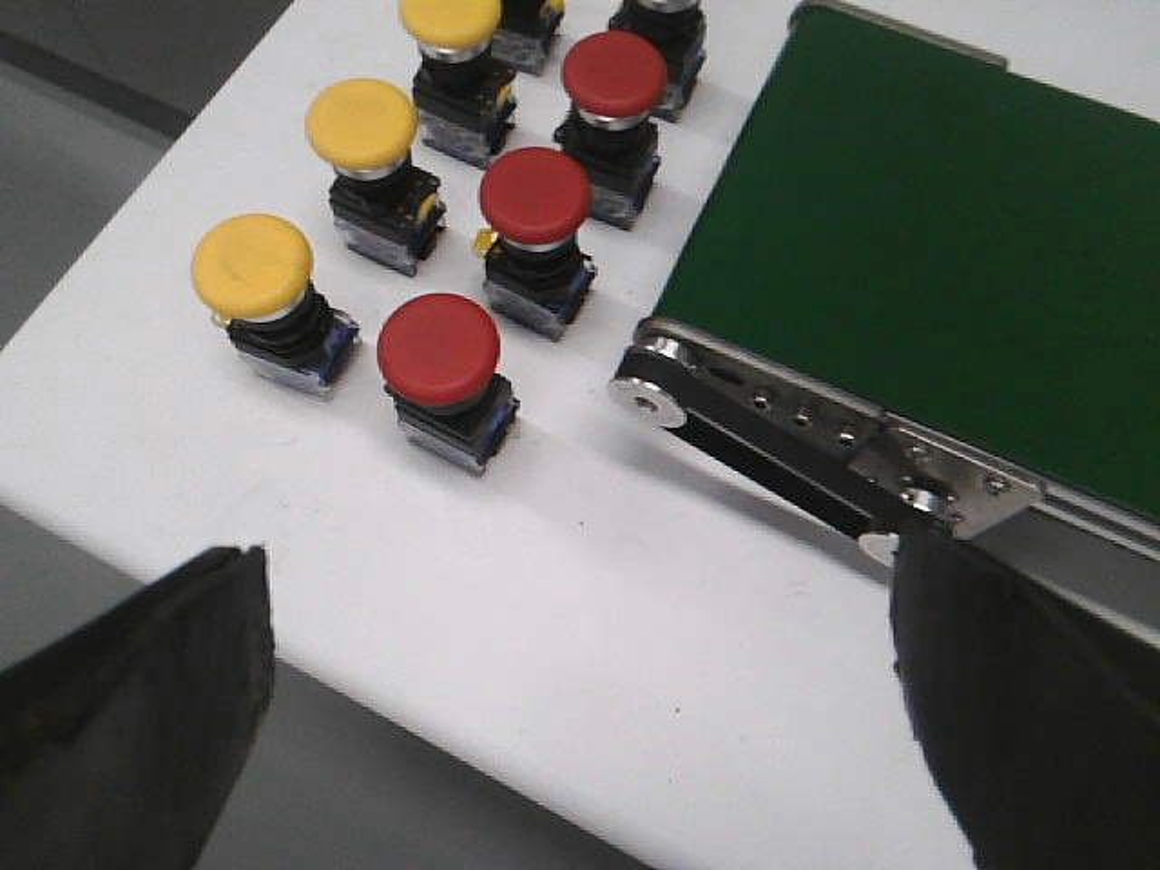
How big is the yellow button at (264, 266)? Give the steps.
True span ≈ 3.6 cm
Edges: (193, 266), (310, 266)
Span in pixels = 310 − 193 = 117 px
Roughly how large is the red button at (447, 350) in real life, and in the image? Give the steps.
True span ≈ 3.7 cm
Edges: (377, 350), (499, 350)
Span in pixels = 499 − 377 = 122 px
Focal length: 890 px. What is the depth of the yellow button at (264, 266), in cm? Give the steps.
Distance = focal length × true span ÷ span in pixels = 890 × 3.6 ÷ 117 = 27.4 cm
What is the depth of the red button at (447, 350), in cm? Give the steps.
Distance = focal length × true span ÷ span in pixels = 890 × 3.7 ÷ 122 = 27.0 cm
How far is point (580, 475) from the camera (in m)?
0.33
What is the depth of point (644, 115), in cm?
32.1
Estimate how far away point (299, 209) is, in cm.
37.9
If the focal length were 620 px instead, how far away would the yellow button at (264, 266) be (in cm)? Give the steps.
Distance = focal length × true span ÷ span in pixels = 620 × 3.6 ÷ 117 = 19.1 cm
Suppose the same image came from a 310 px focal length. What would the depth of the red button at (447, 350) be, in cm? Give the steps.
Distance = focal length × true span ÷ span in pixels = 310 × 3.7 ÷ 122 = 9.4 cm
